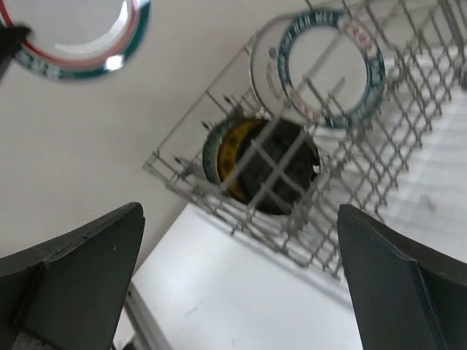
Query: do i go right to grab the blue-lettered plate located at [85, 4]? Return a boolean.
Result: false
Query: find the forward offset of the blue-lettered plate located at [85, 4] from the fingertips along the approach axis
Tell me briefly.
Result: Roughly 0.33 m ahead of the tips.
